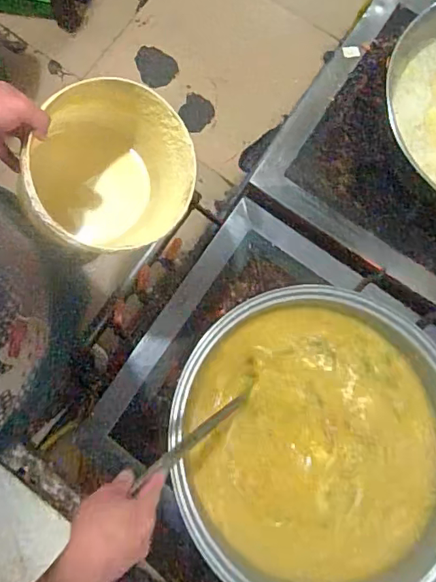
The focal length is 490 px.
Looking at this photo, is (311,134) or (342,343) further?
(311,134)

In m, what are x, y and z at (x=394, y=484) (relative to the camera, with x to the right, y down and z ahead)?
(0.259, 0.276, 0.883)

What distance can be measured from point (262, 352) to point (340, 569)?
321mm

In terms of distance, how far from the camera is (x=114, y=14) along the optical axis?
4.931ft

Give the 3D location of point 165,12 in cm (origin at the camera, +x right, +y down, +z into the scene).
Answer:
(-18.5, -99.6, 154.7)

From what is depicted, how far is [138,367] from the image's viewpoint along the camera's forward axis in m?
1.035

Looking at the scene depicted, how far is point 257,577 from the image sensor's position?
2.783 feet

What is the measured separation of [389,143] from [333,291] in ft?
1.263

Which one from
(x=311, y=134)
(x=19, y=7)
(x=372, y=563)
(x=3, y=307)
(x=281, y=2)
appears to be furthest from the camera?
(x=281, y=2)

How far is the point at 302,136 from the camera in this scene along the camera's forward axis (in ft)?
3.464

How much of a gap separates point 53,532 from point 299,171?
30.46 inches

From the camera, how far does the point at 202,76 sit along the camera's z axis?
5.066 feet

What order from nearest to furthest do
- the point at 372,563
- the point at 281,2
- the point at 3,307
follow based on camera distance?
the point at 3,307, the point at 372,563, the point at 281,2

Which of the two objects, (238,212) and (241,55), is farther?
(241,55)

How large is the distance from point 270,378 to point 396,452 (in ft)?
0.710

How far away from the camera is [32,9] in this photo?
1417 mm

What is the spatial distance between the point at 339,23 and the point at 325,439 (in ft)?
4.385

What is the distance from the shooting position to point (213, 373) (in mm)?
875

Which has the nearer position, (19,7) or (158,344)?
(158,344)

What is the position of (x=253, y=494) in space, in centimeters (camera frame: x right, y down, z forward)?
(4.4, 30.3, 88.1)

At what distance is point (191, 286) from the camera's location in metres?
1.074

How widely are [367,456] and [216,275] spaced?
0.414m

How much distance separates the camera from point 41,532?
78.6cm
